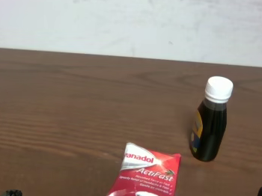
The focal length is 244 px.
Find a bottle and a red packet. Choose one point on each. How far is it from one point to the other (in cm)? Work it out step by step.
Bottle: pixel (211, 122), depth: about 28.9 cm
Red packet: pixel (144, 185), depth: about 24.9 cm
Gap across the image: about 10.4 cm
Depth gap = 28.9 - 24.9 = 4.0 cm
Total distance = sqrt(gap across the image^2 + depth gap^2) = sqrt(10.4^2 + 4.0^2) = 11.1 cm
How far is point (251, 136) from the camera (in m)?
0.377
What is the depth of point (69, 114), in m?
0.407
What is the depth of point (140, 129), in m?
0.383
